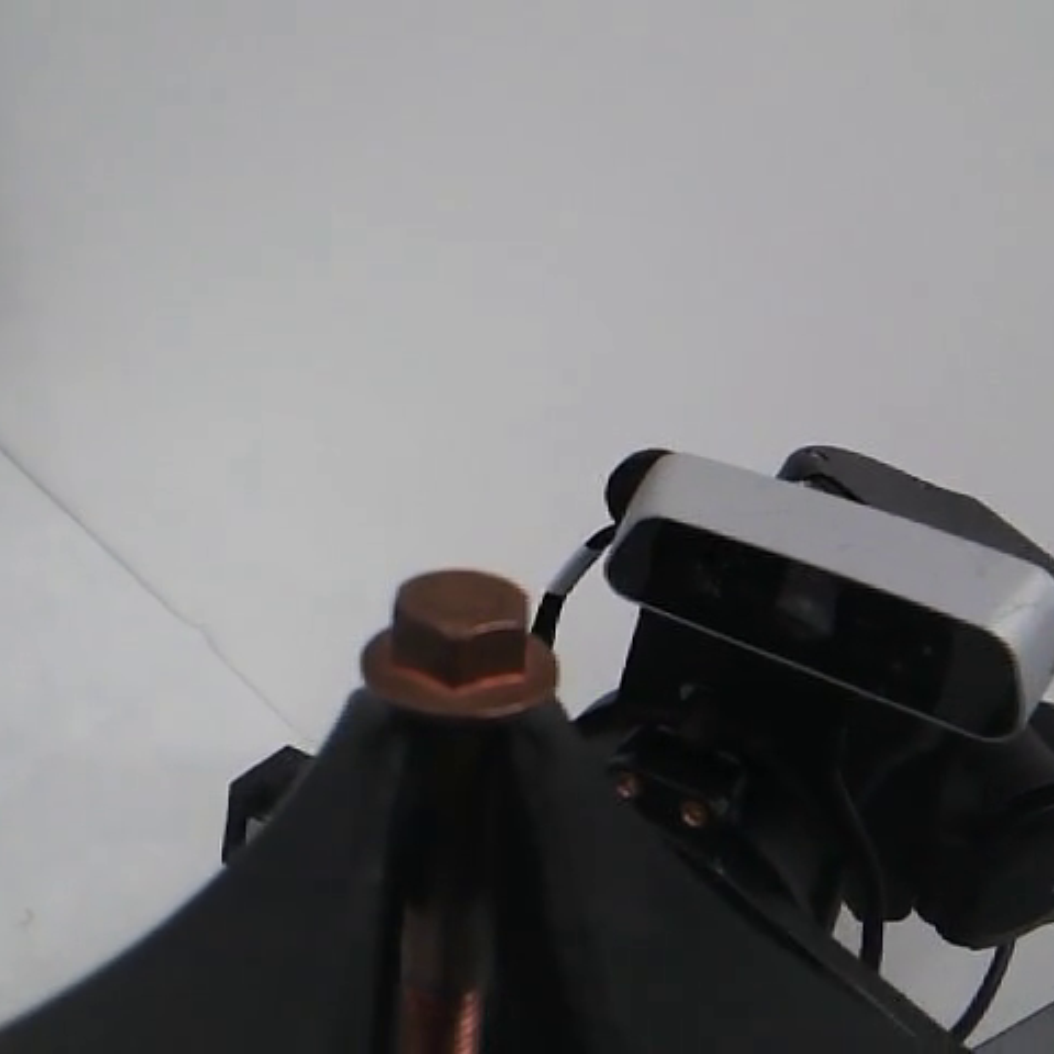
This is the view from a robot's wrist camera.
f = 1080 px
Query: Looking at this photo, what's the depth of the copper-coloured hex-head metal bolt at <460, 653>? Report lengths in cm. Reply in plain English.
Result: The copper-coloured hex-head metal bolt at <460, 653> appears at a camera distance of 10.2 cm.
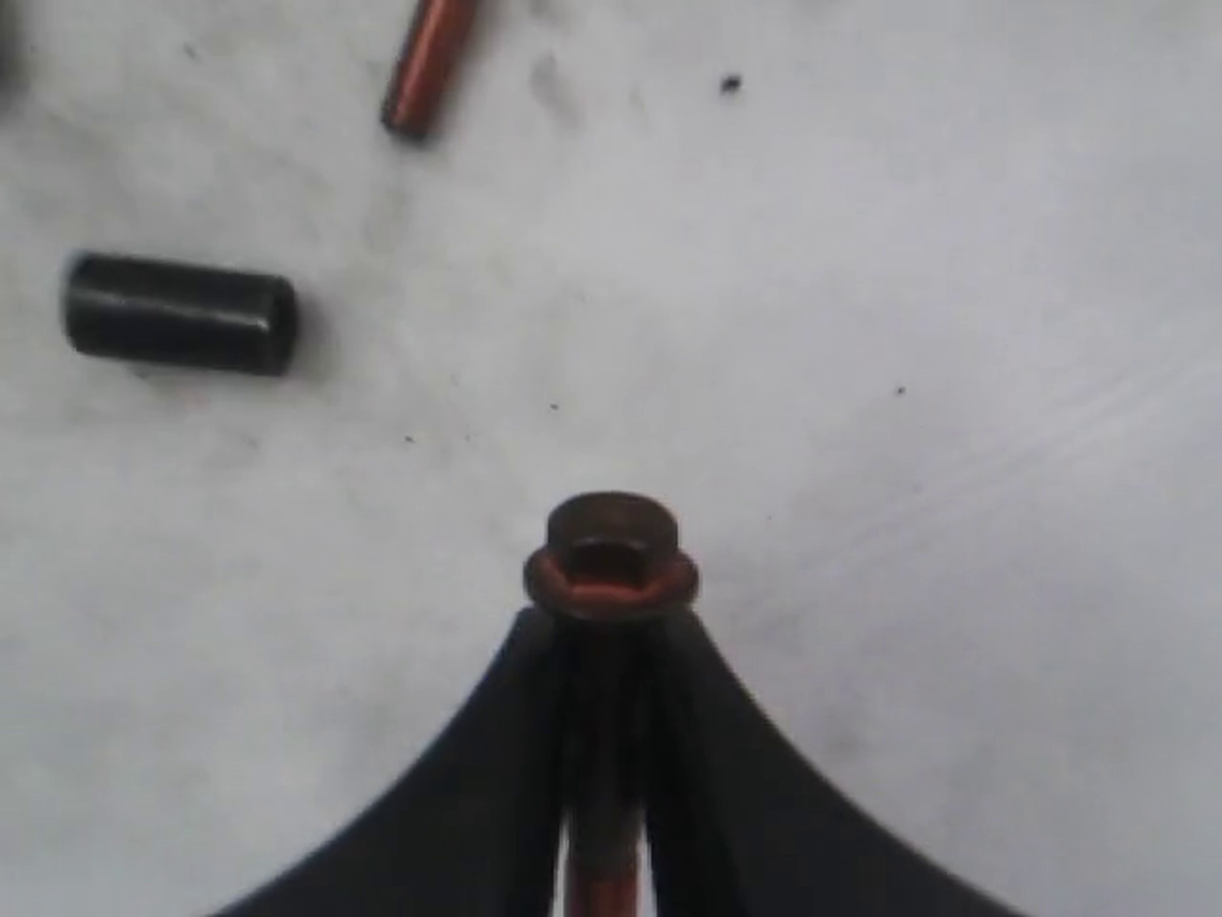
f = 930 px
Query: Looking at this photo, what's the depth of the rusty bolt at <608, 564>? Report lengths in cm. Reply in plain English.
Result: The rusty bolt at <608, 564> appears at a camera distance of 10.9 cm.
